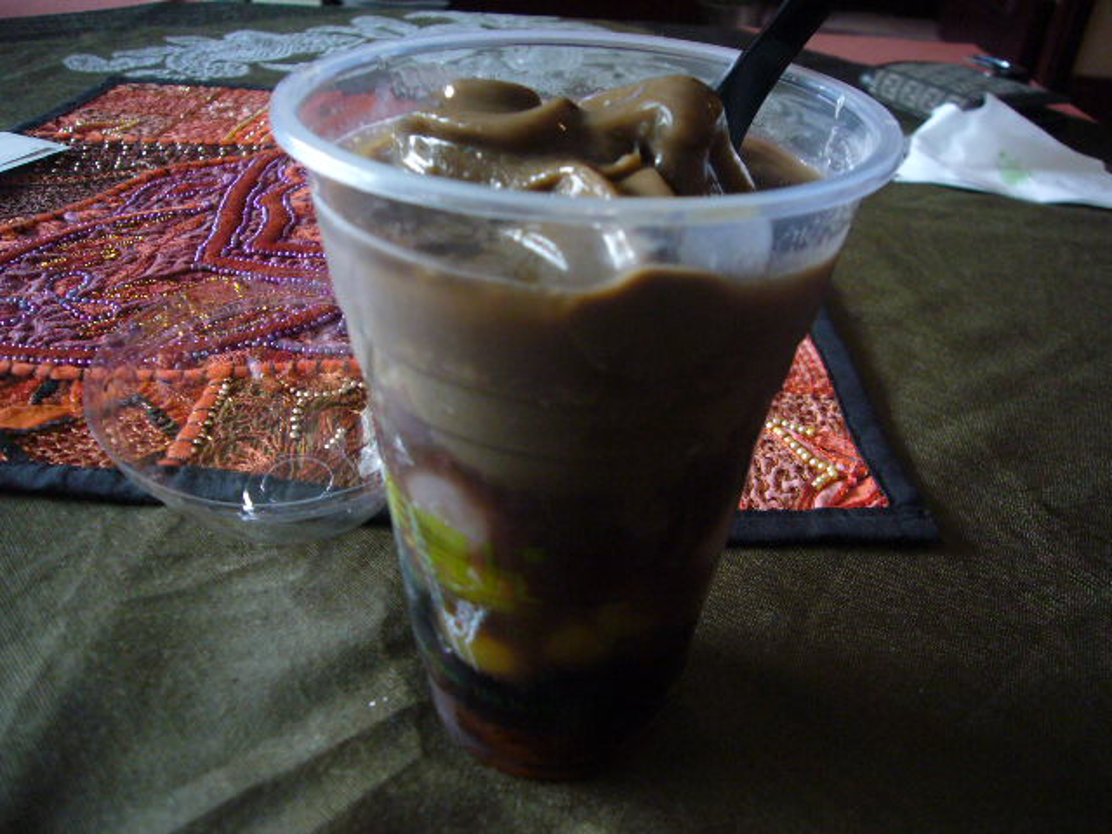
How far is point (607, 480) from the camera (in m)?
0.136
